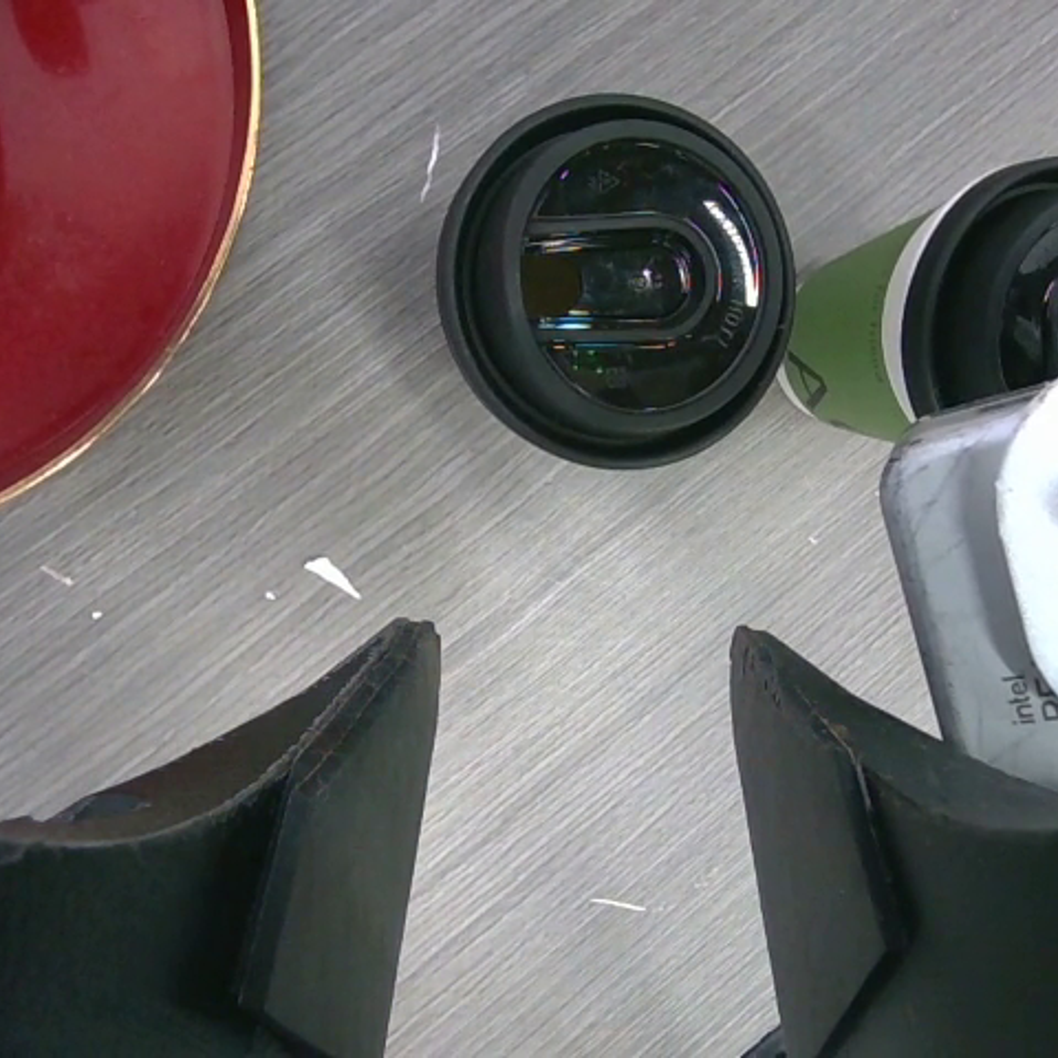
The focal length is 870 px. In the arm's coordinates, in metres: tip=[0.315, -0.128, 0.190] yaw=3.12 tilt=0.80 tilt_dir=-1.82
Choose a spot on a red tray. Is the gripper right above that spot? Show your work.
Red tray: at (87, 126)
Going straight down, the gripper lands at: (476, 533)
Gap right in the image ≈ -0.121 m
Gap up in the image ≈ 0.131 m
Image right, in the arm's axes = (cos(yaw), sin(yaw)) = (cos(3.12), sin(3.12)) = (-1.000, 0.022)
Image up, in the arm's axes = (-sin(yaw), cos(yaw)) = (-0.022, -1.000)
Move = gap right × image right + gap up × image up = -0.121 × (-1.000, 0.022) + 0.131 × (-0.022, -1.000) = (0.118, -0.134) m
New position = tip + move = (0.315, -0.128) + (0.118, -0.134) = (0.433, -0.262) m
Length of the move = √(0.118² + (-0.134)²) = 0.179 m
Lined up (within 0.02 m)? 0.179 ≥ 0.02, so no
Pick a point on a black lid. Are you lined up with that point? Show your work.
Black lid: at (616, 298)
Going straight down, the gripper lands at: (476, 533)
Gap right in the image ≈ 0.021 m
Gap up in the image ≈ 0.066 m
Image right, in the arm's axes = (cos(yaw), sin(yaw)) = (cos(3.12), sin(3.12)) = (-1.000, 0.022)
Image up, in the arm's axes = (-sin(yaw), cos(yaw)) = (-0.022, -1.000)
Move = gap right × image right + gap up × image up = 0.021 × (-1.000, 0.022) + 0.066 × (-0.022, -1.000) = (-0.022, -0.066) m
New position = tip + move = (0.315, -0.128) + (-0.022, -0.066) = (0.293, -0.194) m
Length of the move = √((-0.022)² + (-0.066)²) = 0.070 m
Lined up (within 0.02 m)? 0.070 ≥ 0.02, so no
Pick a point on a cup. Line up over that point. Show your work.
Cup: at (1052, 263)
Going straight down, the gripper lands at: (476, 533)
Gap right in the image ≈ 0.133 m
Gap up in the image ≈ 0.080 m
Image right, in the arm's axes = (cos(yaw), sin(yaw)) = (cos(3.12), sin(3.12)) = (-1.000, 0.022)
Image up, in the arm's axes = (-sin(yaw), cos(yaw)) = (-0.022, -1.000)
Move = gap right × image right + gap up × image up = 0.133 × (-1.000, 0.022) + 0.080 × (-0.022, -1.000) = (-0.135, -0.077) m
New position = tip + move = (0.315, -0.128) + (-0.135, -0.077) = (0.180, -0.205) m
Length of the move = √((-0.135)² + (-0.077)²) = 0.155 m
Already lined up (within 0.02 m)? 0.155 ≥ 0.02, so no
